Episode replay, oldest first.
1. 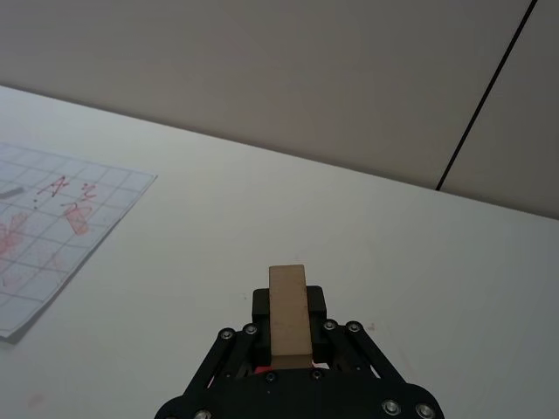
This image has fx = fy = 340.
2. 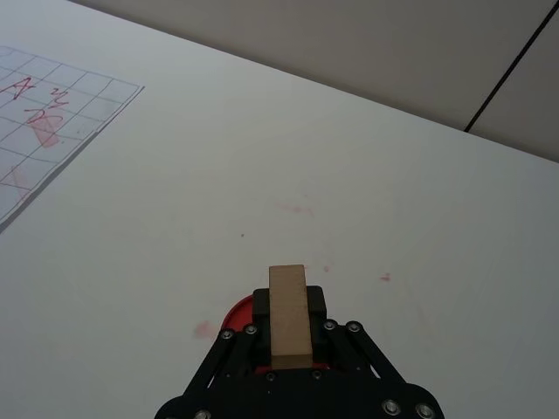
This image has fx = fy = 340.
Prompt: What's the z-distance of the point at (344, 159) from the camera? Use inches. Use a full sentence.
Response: The range from the camera to the point at (344, 159) is 11.6in.

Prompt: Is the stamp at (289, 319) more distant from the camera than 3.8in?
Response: Yes.

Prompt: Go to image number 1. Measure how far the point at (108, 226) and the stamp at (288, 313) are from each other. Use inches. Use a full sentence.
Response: A straight line from the point at (108, 226) to the stamp at (288, 313) would be 9.2in long.

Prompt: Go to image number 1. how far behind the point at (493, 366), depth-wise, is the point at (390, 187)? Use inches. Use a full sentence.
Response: Depth-wise, the point at (390, 187) exceeds the point at (493, 366) by 5.0in.

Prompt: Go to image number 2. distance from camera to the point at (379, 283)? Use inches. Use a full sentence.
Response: The depth of the point at (379, 283) is 9.4in.

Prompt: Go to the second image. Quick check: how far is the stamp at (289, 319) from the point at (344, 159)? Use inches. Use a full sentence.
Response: From the stamp at (289, 319) to the point at (344, 159) it is 7.1in.

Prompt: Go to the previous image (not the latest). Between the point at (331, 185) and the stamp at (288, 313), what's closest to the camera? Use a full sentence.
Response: Of the two, the point at (331, 185) and the stamp at (288, 313), the one nearest the camera is the stamp at (288, 313).

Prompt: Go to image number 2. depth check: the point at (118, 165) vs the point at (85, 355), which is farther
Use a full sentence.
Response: Comparing how far the point at (118, 165) and the point at (85, 355) are from the camera, the farther is the point at (118, 165).

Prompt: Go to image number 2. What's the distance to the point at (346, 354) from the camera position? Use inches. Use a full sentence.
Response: As far as I can tell, the point at (346, 354) is 5.1in from the camera.

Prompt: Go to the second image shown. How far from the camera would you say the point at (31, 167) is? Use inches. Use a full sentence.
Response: The point at (31, 167) lies at roughly 9.5in from the camera.

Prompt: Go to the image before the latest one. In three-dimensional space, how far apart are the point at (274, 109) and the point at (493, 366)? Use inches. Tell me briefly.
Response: Straight-line distance, the point at (274, 109) to the point at (493, 366): 14.0in.

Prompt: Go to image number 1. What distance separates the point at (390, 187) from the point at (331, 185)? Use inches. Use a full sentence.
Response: Between the point at (390, 187) and the point at (331, 185), the distance is 2.7in.

